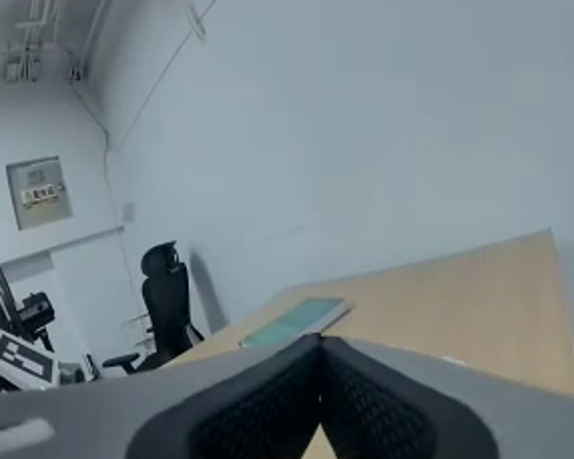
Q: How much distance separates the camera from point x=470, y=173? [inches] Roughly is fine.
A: 29 inches
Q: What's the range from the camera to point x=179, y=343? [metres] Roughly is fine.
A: 1.70 metres
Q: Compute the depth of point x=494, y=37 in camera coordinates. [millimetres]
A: 573 millimetres
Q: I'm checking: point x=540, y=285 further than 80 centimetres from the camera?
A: no
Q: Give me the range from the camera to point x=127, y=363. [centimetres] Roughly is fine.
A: 162 centimetres
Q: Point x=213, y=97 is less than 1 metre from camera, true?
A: no
